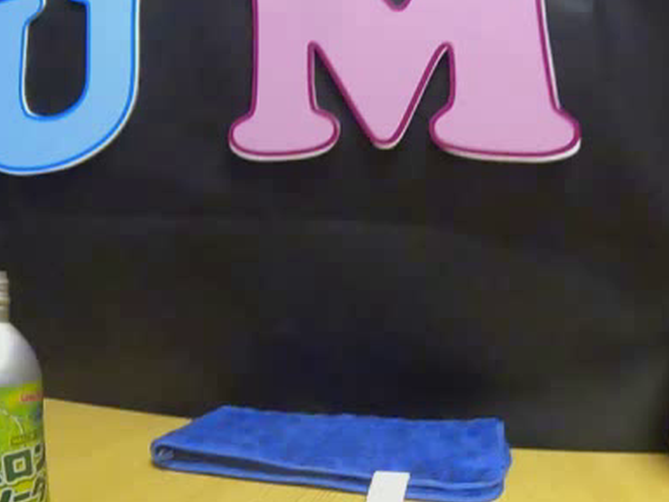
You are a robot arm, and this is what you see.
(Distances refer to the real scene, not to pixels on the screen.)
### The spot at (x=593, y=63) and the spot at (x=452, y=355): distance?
402 millimetres.

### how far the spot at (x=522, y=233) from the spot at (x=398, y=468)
301 millimetres.

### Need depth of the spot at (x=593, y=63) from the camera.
522 millimetres.

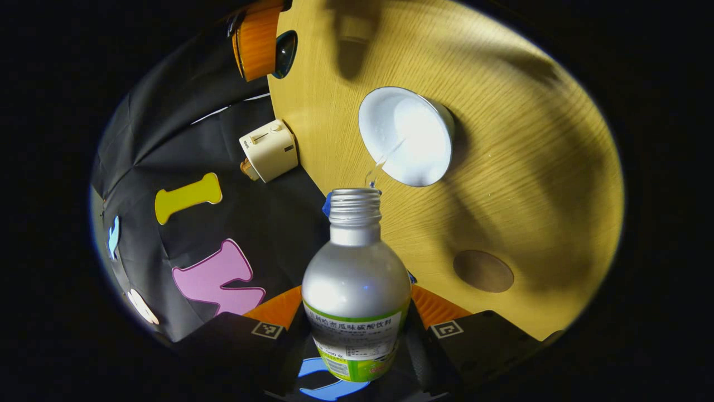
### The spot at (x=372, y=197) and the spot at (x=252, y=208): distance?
492 millimetres.

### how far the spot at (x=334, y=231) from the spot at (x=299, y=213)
432 millimetres.

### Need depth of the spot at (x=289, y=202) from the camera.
502 millimetres.

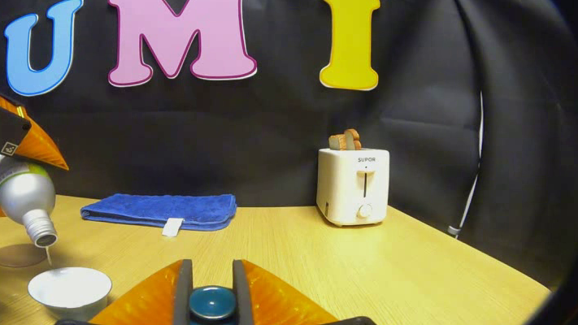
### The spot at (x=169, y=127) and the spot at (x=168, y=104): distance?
67 millimetres.

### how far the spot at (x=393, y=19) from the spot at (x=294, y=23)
279 millimetres.

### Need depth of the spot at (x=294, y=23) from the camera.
542 millimetres.

